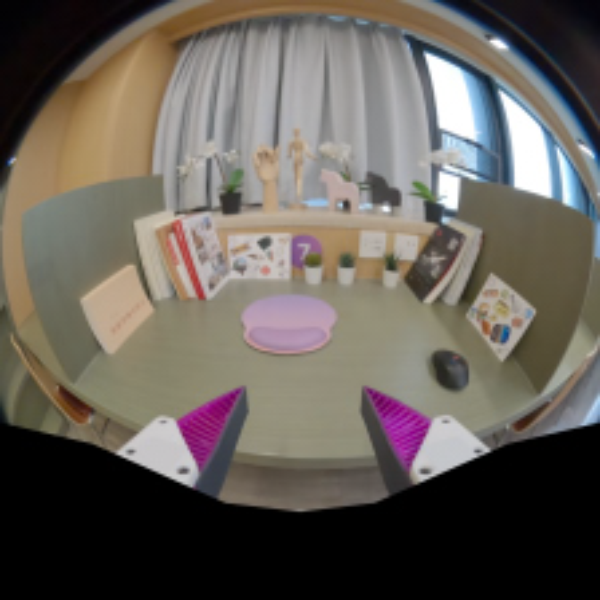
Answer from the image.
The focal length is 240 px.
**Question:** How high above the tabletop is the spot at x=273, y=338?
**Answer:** 1.6 centimeters

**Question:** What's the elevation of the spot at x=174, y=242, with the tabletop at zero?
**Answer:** 17.9 centimeters

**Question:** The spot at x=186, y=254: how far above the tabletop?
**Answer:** 14.3 centimeters

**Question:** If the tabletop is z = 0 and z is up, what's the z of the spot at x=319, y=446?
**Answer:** 0.0 centimeters

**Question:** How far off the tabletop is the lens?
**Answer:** 30.8 centimeters

